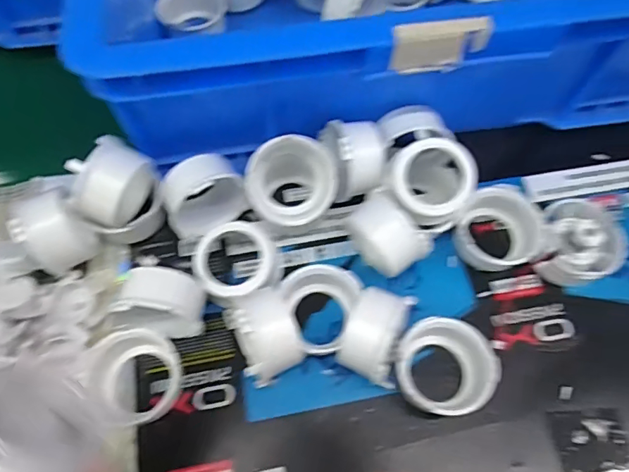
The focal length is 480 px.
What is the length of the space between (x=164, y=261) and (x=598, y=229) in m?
0.284

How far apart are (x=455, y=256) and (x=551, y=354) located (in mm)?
85

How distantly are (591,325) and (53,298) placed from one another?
0.346 metres

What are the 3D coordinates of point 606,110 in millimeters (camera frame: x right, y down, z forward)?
(219, -94, 359)

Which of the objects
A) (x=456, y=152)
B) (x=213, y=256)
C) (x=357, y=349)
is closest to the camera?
(x=357, y=349)

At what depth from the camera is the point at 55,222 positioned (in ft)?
0.933

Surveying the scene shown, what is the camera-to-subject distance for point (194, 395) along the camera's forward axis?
0.947 ft

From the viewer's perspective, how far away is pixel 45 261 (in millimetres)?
290

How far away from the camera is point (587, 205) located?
12.73 inches

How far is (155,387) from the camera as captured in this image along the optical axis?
11.52 inches

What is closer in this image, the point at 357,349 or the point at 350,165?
the point at 357,349

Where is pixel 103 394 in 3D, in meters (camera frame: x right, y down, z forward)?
(-0.124, 0.093, 0.281)

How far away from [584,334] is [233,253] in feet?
0.777

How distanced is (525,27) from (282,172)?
0.555 ft

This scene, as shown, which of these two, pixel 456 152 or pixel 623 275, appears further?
pixel 623 275

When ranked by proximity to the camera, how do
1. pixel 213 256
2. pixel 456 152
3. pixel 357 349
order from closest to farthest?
pixel 357 349
pixel 456 152
pixel 213 256

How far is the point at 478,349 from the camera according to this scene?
10.97 inches

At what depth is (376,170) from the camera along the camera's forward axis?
1.023 feet

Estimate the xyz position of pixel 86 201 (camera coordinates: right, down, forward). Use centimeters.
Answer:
(-13.3, -2.0, 27.9)

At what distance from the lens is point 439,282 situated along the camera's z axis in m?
0.323

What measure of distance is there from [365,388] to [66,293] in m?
0.199

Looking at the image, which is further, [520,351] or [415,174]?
[415,174]

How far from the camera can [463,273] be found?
32.3 centimetres
